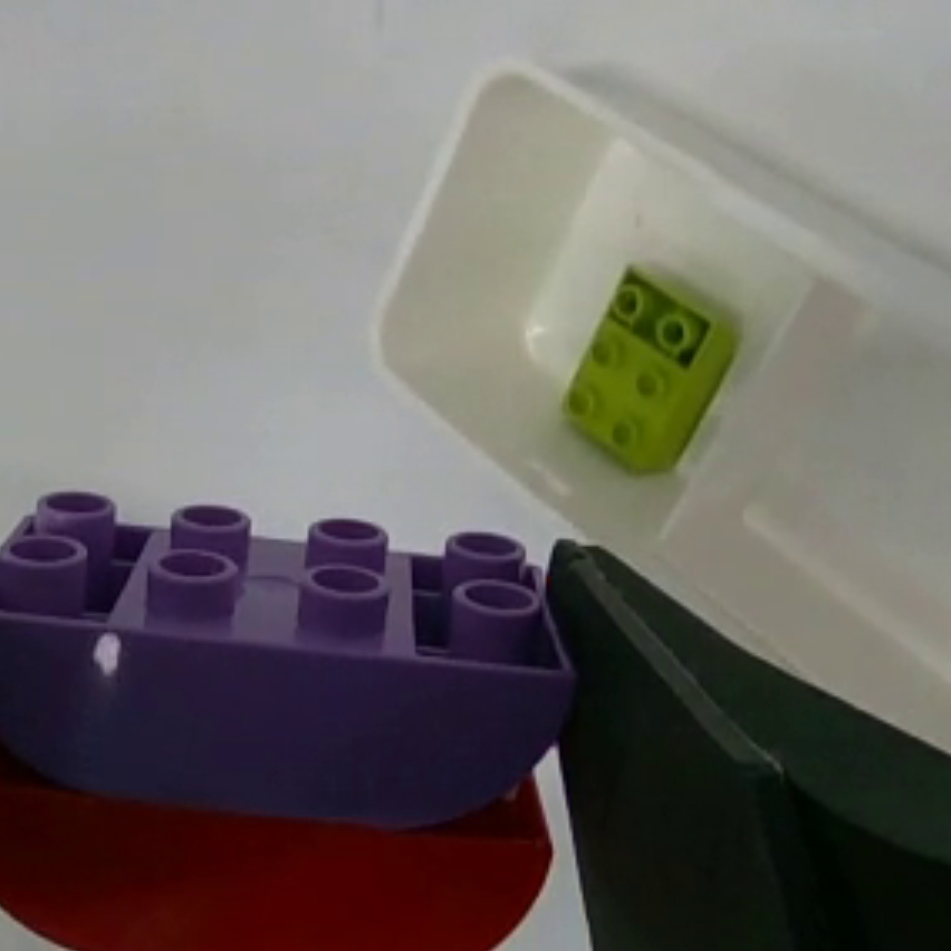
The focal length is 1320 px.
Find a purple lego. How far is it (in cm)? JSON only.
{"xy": [202, 664], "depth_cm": 12.8}
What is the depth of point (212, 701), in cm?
12.9
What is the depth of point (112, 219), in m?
0.566
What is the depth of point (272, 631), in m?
0.131
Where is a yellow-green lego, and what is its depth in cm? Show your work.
Location: (654, 363)
Opposite edges: (610, 452), (689, 293)
Apparent size = sqrt((689 - 610)**2 + (452 - 293)**2) = 178 px
True size ~ 4.8 cm
Depth = focal length * true size / apparent size = 1320 * 4.8 / 178 = 35.6 cm
